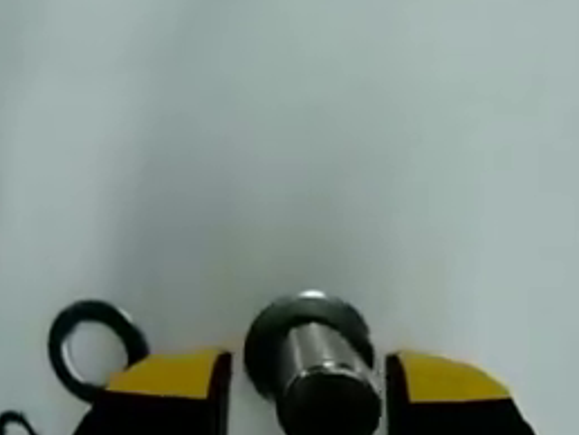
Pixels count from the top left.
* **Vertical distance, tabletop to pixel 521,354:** 0.0 in.
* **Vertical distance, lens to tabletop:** 5.8 in.
